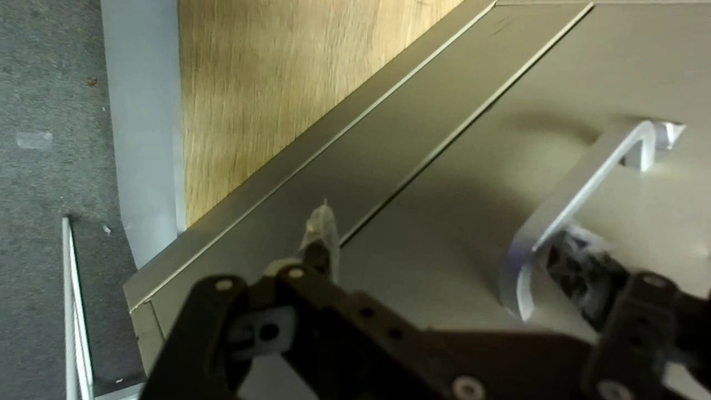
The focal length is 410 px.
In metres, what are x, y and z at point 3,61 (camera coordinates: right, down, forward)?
(-0.764, -0.301, 0.879)

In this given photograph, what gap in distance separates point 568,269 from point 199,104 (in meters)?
0.25

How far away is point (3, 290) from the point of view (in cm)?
104.0

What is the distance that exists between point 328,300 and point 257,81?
0.24m

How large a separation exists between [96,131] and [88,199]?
183 mm

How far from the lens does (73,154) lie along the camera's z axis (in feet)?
3.33

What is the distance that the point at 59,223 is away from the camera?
1.05m

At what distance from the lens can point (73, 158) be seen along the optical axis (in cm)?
101.7

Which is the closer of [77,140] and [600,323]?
[600,323]

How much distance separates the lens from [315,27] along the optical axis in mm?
308

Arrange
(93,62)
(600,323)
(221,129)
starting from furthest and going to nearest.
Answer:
(93,62) > (221,129) > (600,323)

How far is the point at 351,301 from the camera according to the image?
9.5 centimetres

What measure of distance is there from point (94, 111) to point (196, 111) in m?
0.92

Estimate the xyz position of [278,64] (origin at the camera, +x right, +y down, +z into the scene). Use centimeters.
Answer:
(-6.0, -10.2, 30.3)

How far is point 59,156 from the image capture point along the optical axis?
1000 mm

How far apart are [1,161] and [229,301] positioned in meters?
1.16

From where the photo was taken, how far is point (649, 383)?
0.07m

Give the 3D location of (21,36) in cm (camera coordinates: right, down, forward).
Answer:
(-72.5, -35.5, 87.8)

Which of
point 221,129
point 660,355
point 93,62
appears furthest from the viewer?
point 93,62

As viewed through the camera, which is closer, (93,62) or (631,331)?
(631,331)

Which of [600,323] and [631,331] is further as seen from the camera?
[600,323]

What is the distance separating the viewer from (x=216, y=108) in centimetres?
28.9

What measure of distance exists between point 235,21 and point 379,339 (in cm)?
25.7
